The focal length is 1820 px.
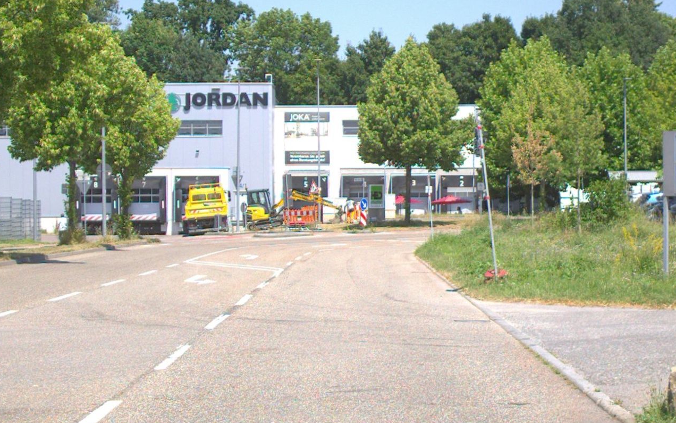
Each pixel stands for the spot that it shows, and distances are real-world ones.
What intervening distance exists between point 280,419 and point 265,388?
7.36 ft

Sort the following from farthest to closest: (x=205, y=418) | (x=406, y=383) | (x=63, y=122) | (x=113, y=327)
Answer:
1. (x=63, y=122)
2. (x=113, y=327)
3. (x=406, y=383)
4. (x=205, y=418)

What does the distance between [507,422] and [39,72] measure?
108ft

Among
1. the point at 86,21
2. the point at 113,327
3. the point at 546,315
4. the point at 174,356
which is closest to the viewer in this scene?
the point at 174,356

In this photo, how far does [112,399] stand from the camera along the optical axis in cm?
1413

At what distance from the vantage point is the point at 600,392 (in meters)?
15.0

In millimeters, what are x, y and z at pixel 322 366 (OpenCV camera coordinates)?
(-143, 1480, 17440)

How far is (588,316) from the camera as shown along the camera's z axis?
25677mm

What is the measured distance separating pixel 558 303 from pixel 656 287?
1.52 metres

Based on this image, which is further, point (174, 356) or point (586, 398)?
point (174, 356)

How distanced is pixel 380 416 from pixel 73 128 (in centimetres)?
4783

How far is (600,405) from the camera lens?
14.4 metres

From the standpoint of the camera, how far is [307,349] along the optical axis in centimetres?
1963

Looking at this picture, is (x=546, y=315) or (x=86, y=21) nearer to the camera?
(x=546, y=315)

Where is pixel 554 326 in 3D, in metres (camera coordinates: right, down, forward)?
(2.85, 1.51, 23.95)

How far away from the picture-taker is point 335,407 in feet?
44.9

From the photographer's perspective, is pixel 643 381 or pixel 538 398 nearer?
pixel 538 398

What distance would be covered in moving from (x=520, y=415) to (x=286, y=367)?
14.0 ft

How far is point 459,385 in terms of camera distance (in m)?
15.8

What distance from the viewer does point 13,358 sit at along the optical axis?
17971 millimetres

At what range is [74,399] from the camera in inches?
555

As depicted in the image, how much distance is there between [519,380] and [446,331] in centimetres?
682

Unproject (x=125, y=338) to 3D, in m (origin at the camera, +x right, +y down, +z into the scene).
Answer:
(-2.42, 1.44, 20.73)
